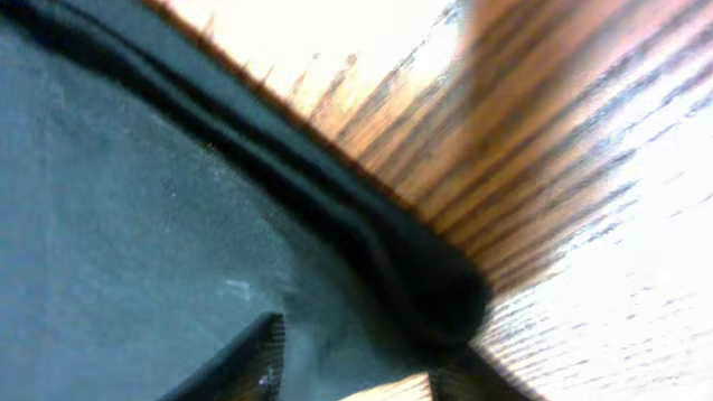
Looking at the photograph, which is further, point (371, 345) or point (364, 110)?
point (371, 345)

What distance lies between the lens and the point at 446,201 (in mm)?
75

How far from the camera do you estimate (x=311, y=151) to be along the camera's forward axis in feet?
0.241

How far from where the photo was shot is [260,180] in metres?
0.078

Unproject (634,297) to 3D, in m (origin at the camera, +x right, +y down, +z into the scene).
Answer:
(0.058, 0.020, 0.076)

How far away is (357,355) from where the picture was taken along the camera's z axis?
10.1cm

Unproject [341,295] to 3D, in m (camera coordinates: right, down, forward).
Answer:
(-0.004, 0.023, 0.089)

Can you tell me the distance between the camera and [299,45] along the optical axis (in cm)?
6.6

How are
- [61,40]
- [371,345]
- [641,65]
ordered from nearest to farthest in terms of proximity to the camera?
[641,65], [61,40], [371,345]

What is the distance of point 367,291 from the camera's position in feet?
0.283

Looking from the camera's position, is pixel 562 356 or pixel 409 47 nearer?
pixel 409 47

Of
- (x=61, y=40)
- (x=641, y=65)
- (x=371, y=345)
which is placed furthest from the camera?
(x=371, y=345)

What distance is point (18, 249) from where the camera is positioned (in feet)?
0.416

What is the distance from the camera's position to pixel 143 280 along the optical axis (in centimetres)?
11.3

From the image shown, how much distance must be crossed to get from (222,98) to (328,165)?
25mm

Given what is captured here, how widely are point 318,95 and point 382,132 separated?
14 millimetres

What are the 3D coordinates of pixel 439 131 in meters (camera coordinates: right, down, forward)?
(0.015, -0.013, 0.068)

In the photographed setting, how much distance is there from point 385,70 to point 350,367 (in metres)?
0.084

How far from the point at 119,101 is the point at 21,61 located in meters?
0.026

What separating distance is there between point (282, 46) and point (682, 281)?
8.9 cm

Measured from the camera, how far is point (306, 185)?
0.077 m

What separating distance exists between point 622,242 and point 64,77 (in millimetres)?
122

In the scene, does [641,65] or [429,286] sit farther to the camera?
[429,286]
